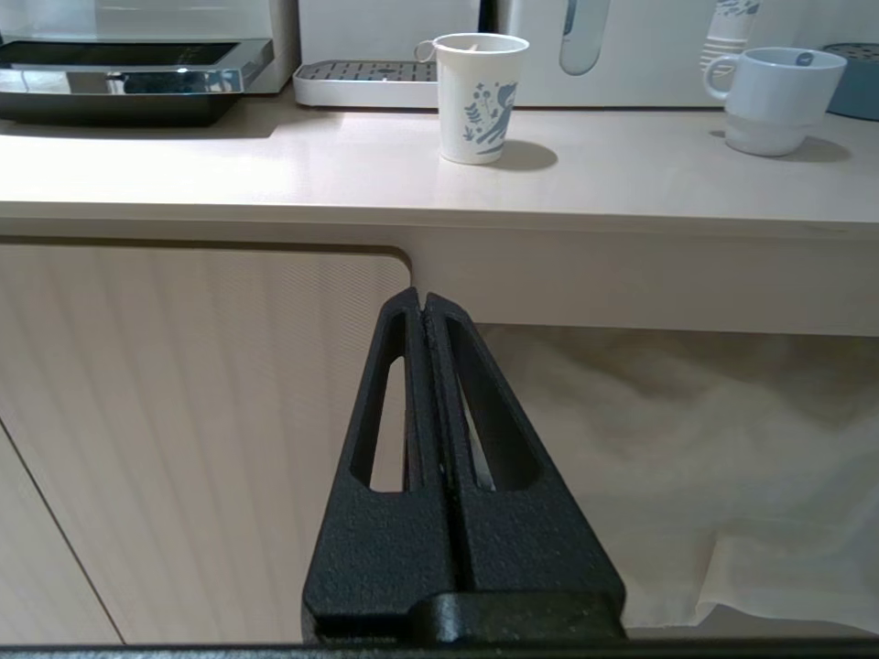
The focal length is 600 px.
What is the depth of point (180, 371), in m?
0.544
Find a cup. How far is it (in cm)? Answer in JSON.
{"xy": [786, 79], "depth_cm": 47.9}
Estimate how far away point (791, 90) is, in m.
0.482
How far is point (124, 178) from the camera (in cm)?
48.6
